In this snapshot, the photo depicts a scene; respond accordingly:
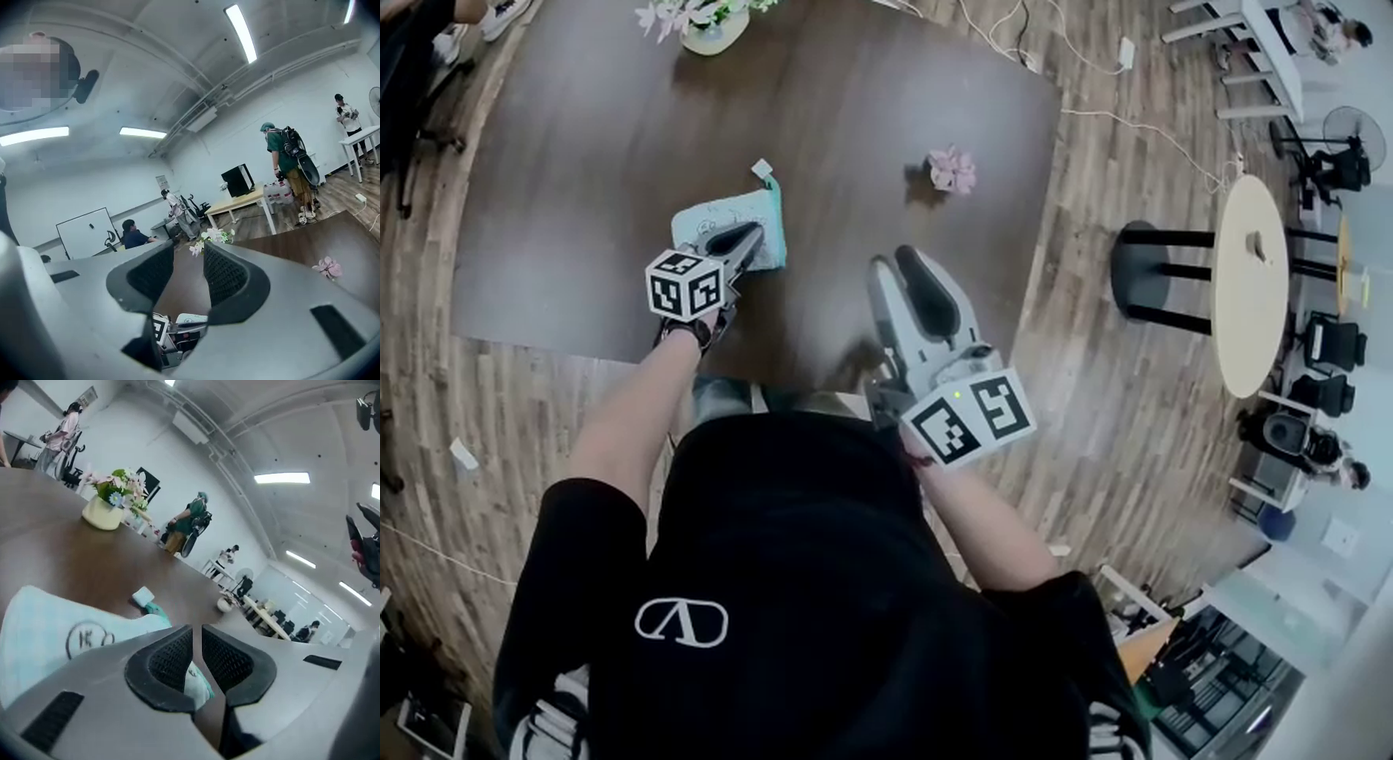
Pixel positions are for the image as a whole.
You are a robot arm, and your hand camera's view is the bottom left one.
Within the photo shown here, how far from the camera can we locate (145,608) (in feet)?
0.63

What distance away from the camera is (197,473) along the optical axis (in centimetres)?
265.5

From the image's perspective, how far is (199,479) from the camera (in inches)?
108.04

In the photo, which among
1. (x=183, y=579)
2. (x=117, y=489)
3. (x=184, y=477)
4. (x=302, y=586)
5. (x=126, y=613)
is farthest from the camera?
(x=302, y=586)

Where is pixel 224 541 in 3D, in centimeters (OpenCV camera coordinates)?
(124.1, -103.0, 400.7)

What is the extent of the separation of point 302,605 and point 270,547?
9.028 ft

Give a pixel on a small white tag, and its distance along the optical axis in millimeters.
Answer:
(143, 595), 202 millimeters

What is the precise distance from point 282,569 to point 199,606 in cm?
618.5

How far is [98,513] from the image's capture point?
0.841ft

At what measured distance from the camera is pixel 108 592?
16.1cm

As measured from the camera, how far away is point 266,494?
10.051ft

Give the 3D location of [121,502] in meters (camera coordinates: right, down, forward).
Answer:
(-0.191, -0.183, 0.268)

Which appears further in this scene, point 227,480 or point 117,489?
point 227,480

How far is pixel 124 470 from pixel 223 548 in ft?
13.63

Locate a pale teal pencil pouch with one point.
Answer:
[48, 634]

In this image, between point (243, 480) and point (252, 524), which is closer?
point (243, 480)

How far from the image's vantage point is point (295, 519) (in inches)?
113.08

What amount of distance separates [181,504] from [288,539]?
4.80 metres

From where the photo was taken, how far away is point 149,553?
16.47 inches
